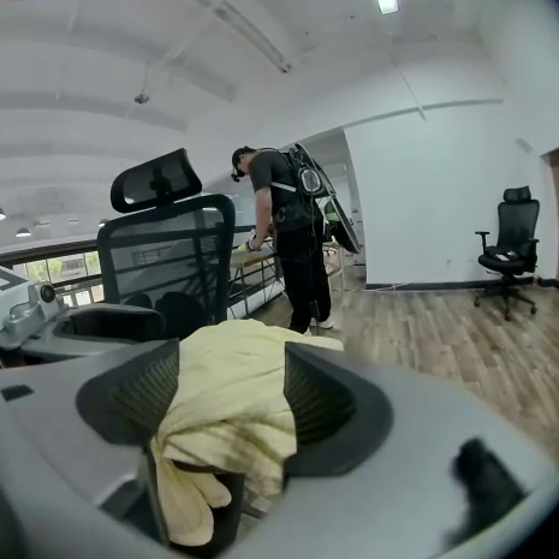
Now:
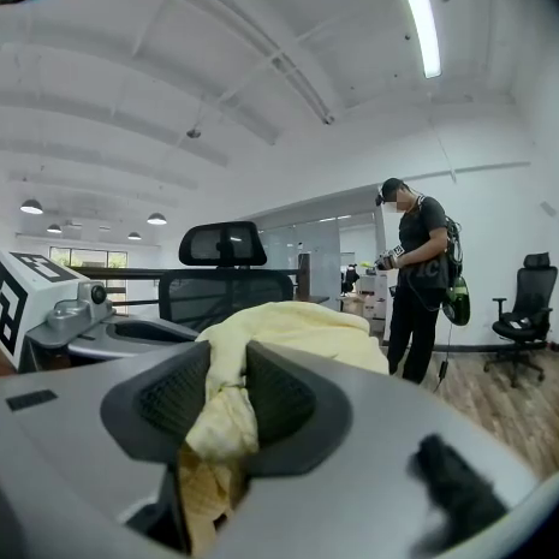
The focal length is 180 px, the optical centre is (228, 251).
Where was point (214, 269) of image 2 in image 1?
[152, 211]
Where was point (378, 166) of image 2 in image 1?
[341, 109]
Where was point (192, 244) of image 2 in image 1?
[125, 189]
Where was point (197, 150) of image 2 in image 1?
[152, 119]
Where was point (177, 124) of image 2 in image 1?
[125, 95]
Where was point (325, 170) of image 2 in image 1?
[286, 119]
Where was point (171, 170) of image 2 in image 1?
[129, 145]
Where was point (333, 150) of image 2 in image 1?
[293, 98]
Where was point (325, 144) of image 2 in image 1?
[284, 93]
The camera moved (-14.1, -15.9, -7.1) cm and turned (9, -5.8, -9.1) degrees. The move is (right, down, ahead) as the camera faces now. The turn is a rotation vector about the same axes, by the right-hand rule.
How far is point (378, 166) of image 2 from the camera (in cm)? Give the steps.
In image 1: (341, 109)
Lens distortion: too large to triangulate
Estimated depth ~ 197.9 cm
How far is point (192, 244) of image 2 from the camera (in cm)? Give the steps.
In image 1: (125, 189)
Lens distortion: too large to triangulate
Estimated depth ~ 74.6 cm
